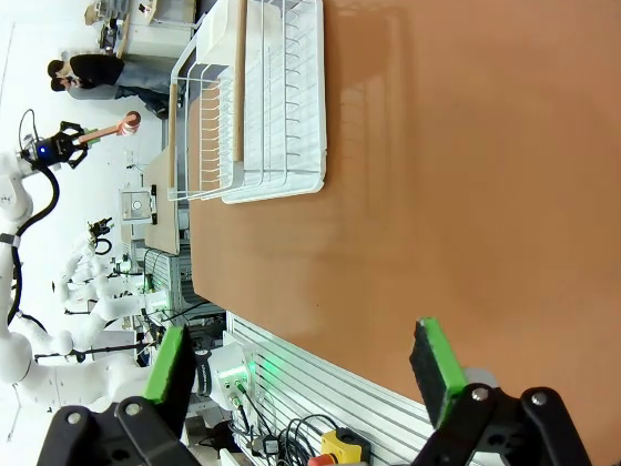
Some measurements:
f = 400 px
### is the spot at pixel <101, 155> nearer to camera compared to the spot at pixel <415, 172>
Reply YES or NO.
NO

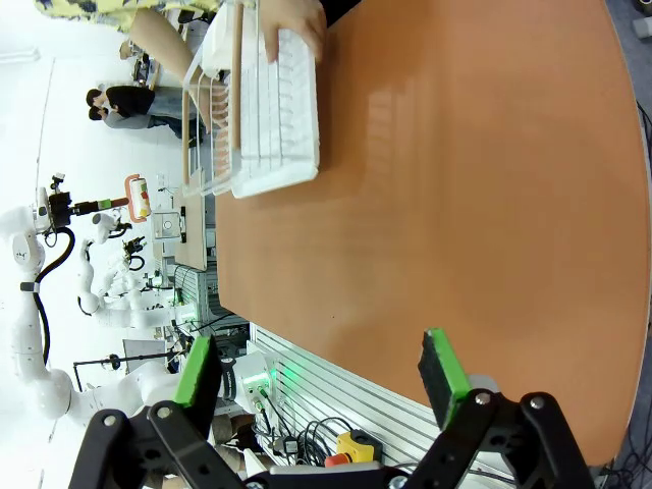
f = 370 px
### is the spot at pixel <376, 99> nearer to camera compared to the spot at pixel <552, 254>
Reply YES or NO.
NO

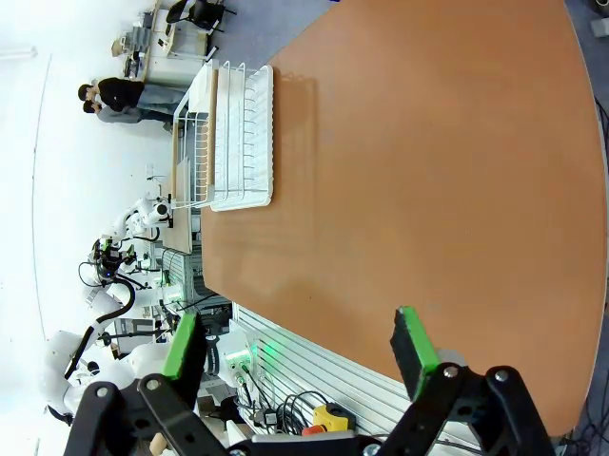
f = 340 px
### is the spot at pixel <127, 136> nearer to camera compared to the spot at pixel <602, 208>
Reply YES or NO.
NO

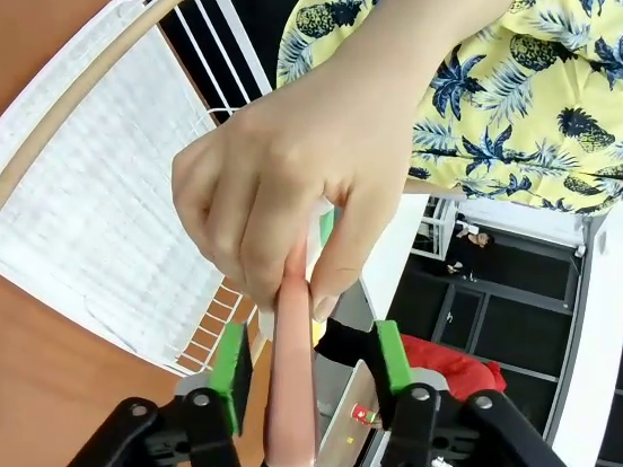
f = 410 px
### is the spot at pixel <87, 175> nearer to camera compared to the spot at pixel <373, 129>
Reply YES or NO.
NO

